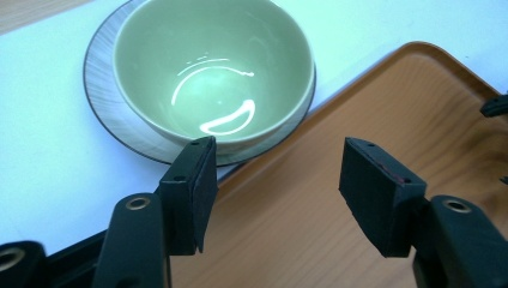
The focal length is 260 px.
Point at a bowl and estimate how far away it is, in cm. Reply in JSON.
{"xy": [213, 61], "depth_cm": 23.1}
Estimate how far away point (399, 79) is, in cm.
25.7
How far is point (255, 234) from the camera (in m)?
0.187
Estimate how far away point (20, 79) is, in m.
0.214
